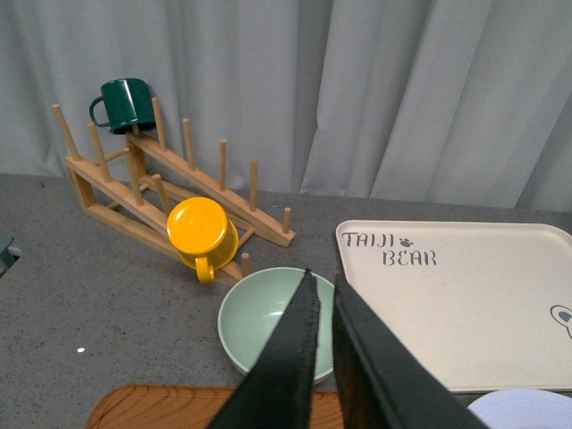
Of the spot at (307, 372) and the plate @ (528, 410), the one nearer the lens is the spot at (307, 372).
The camera sees the pale green bowl @ (253, 319) at a depth of 39.3 centimetres.
The real-world distance between the pale green bowl @ (253, 319) and the spot at (70, 140) is approximately 34.1 centimetres.
Measured from the camera, the spot at (70, 140) is 47.3 centimetres away.
In this image, the depth of the spot at (147, 382) is roughly 34.7 centimetres.
From the lens, the spot at (143, 91) is about 54.0 centimetres away.
The spot at (264, 222) sits 51.9 centimetres from the camera.
